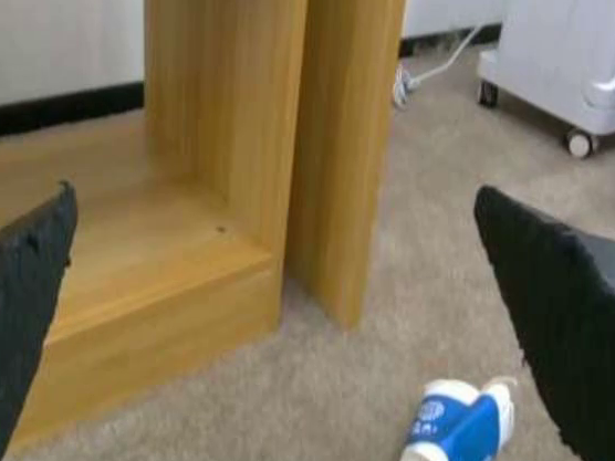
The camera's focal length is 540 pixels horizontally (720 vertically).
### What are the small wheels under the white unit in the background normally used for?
They let the unit be rolled across the floor.

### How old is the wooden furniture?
I can't tell its age from the photo.

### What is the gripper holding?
Nothing

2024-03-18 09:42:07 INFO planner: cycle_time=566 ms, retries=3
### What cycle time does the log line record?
The log line records a cycle time of 566 ms.

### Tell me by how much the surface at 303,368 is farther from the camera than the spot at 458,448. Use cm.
13 cm

